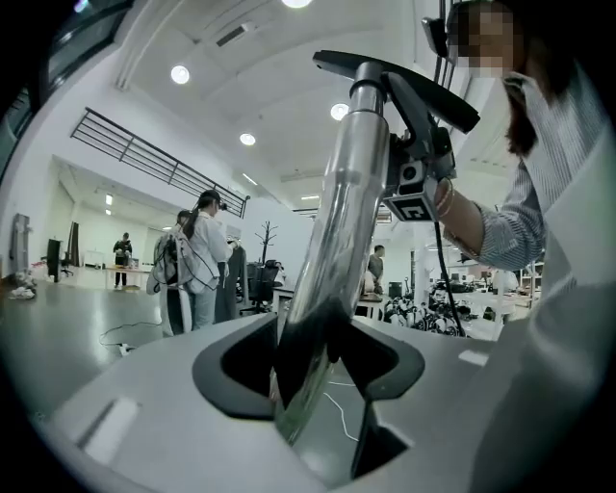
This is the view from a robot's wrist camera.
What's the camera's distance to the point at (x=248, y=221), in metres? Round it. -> 5.5
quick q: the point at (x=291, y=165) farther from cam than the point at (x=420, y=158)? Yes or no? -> Yes.
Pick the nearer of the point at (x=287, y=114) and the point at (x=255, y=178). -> point at (x=287, y=114)
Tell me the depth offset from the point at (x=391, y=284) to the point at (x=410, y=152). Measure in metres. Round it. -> -5.7
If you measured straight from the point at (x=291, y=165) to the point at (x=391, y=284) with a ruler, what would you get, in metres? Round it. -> 7.3
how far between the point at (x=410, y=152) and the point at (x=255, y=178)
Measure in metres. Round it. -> 8.0
